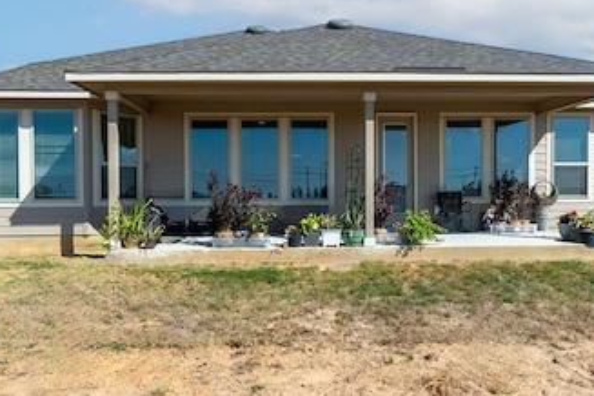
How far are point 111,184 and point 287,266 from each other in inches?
117

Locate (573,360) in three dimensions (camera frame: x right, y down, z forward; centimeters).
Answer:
(228, 134, 527)

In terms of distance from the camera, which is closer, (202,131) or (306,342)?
(306,342)

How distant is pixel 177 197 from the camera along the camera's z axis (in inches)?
465

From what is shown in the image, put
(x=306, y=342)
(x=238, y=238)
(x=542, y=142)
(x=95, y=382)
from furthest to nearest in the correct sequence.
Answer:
(x=542, y=142) → (x=238, y=238) → (x=306, y=342) → (x=95, y=382)

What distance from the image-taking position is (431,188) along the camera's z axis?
1219 centimetres

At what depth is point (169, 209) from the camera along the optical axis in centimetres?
1177

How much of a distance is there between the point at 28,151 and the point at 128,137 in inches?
66.6

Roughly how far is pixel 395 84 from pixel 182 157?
166 inches

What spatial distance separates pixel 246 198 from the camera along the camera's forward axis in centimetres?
1044

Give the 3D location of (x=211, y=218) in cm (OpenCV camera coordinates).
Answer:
(-143, 35, 1072)

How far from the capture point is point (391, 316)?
6633mm

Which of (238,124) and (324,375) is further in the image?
(238,124)

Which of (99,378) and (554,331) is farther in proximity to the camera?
(554,331)

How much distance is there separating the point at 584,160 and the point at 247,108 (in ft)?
21.9

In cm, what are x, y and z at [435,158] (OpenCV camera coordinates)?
(262, -74, 1217)

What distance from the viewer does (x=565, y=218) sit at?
1086cm

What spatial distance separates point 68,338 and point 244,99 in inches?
246

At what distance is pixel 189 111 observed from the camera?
464 inches

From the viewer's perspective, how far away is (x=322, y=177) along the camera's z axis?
1197 centimetres

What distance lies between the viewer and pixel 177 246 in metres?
10.1

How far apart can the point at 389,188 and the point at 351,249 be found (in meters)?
2.70

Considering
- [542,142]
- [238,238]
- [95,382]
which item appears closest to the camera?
[95,382]
